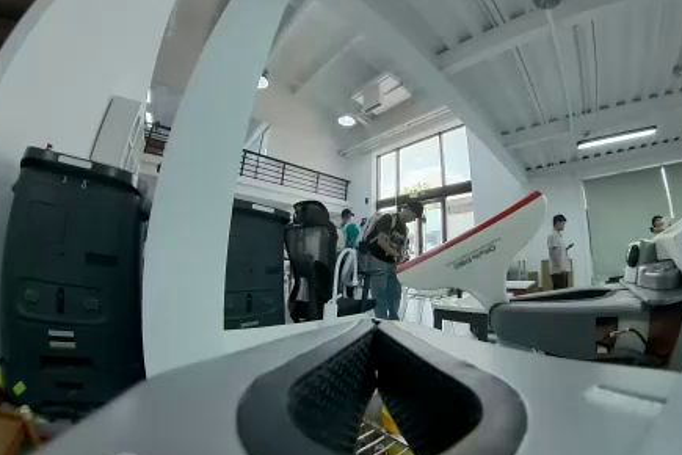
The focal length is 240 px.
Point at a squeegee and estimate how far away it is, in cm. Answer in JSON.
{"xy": [480, 250], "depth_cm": 18.3}
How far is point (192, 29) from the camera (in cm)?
363.8
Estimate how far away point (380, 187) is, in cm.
724.0
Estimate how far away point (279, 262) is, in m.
1.187
